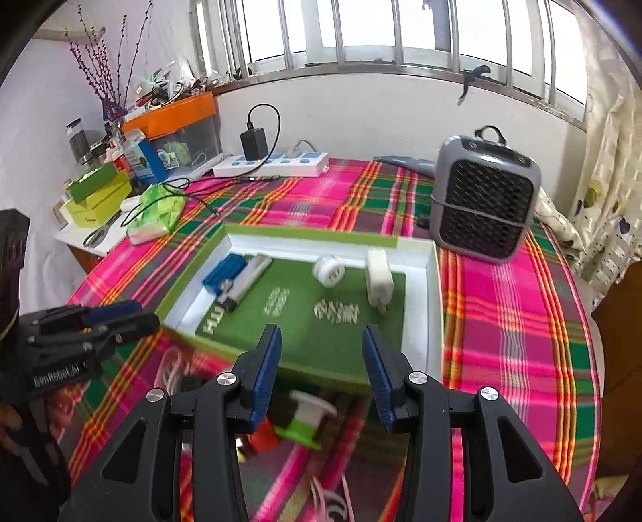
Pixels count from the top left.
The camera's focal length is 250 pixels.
Which is nearest the camera out of the surface at (386, 403) and the surface at (116, 231)? The surface at (386, 403)
Give the 3D distance separating the surface at (200, 219) and the surface at (262, 175). (in m) A rough figure will do. ~0.16 metres
distance the surface at (312, 245) and the surface at (401, 369)
(in m) A rough figure will do. ~0.20 metres
